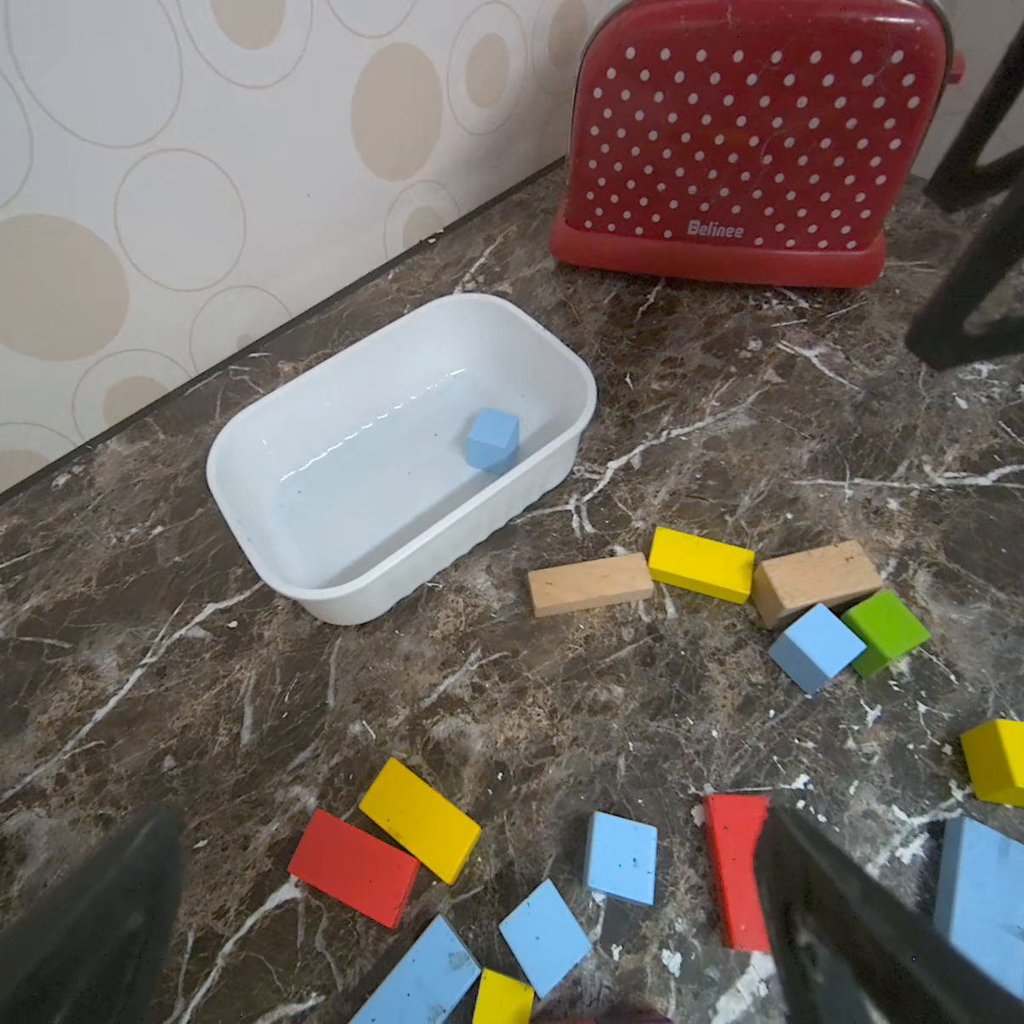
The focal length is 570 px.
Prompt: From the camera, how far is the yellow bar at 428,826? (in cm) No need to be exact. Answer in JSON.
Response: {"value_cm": 29}

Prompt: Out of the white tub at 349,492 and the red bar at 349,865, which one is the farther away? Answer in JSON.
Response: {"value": "white tub"}

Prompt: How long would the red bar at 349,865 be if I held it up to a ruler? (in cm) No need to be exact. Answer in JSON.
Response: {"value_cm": 6}

